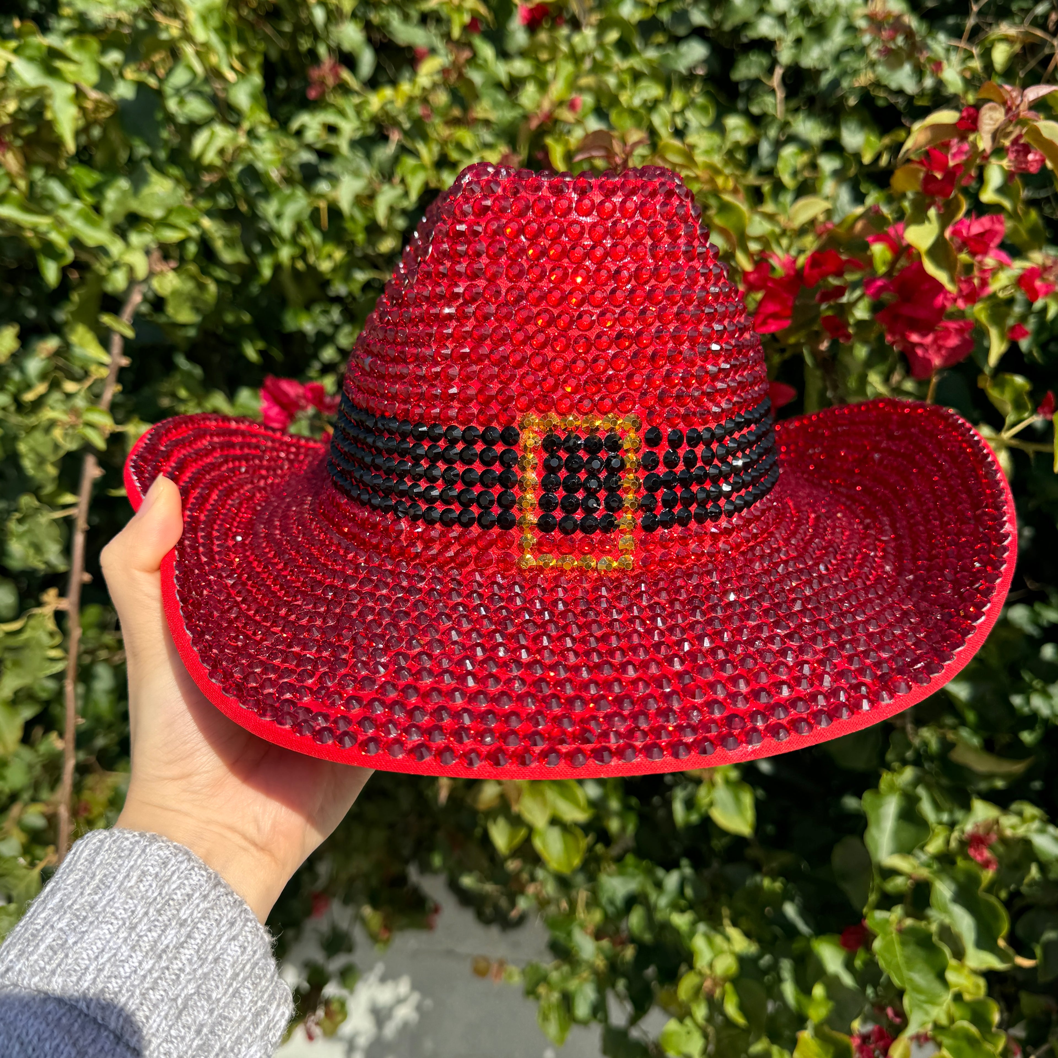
range to the hat brim - 31.3 centimeters
estimated depth of the black rhinestone hat band - 32.0 centimeters
proximity winner the hat crown vs the point at (502, 140) - the hat crown
straight-line distance the plant stem @ (79, 579) to the hat brim @ (722, 623) - 40.8 centimeters
depth at the plant stem @ (79, 579) - 53.9 centimeters
closer one (the point at (103, 623), the point at (492, 590)) - the point at (492, 590)
